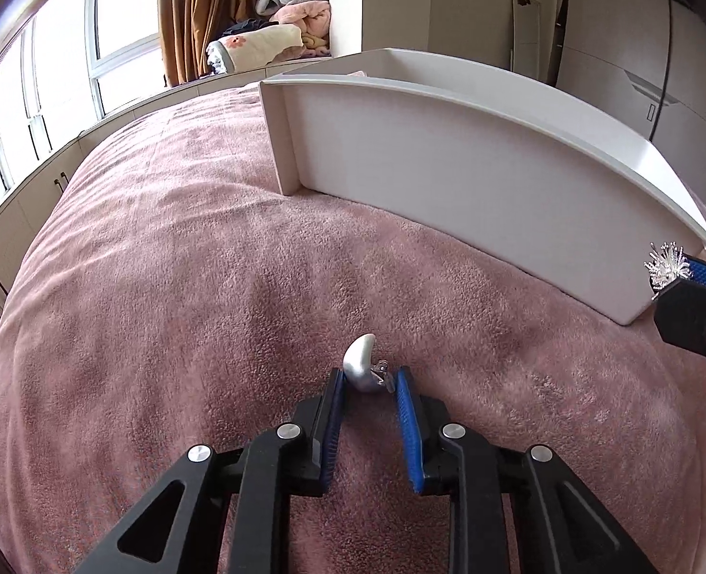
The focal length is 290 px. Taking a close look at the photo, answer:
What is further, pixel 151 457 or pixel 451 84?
pixel 451 84

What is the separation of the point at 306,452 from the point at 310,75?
0.607 ft

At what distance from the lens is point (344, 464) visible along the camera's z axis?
0.092 meters

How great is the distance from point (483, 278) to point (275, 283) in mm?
113

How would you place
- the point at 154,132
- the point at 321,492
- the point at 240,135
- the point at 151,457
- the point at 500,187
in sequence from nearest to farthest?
the point at 321,492 < the point at 151,457 < the point at 500,187 < the point at 240,135 < the point at 154,132

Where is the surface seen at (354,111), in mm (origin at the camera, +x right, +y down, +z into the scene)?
(0, -103, 149)

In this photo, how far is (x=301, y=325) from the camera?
0.129 metres

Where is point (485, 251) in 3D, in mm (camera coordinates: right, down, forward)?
(85, -24, 174)

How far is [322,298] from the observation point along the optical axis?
0.139 meters

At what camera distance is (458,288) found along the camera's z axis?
0.147 metres

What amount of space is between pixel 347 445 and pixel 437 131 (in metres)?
0.152

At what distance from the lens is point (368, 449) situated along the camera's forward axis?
9.7 centimetres

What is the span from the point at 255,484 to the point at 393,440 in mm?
60

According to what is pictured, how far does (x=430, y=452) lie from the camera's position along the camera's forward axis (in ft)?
0.232

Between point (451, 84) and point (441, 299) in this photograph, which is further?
point (451, 84)

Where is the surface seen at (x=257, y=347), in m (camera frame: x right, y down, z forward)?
(-0.042, 0.026, 0.121)

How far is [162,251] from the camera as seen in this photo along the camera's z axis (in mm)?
160

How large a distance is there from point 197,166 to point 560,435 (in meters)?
0.342

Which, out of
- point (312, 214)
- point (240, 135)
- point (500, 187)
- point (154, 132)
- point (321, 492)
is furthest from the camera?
point (154, 132)

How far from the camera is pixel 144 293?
13.7cm

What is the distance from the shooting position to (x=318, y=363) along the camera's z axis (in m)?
0.118

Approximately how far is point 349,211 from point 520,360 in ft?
0.463

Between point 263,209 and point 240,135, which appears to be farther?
point 240,135
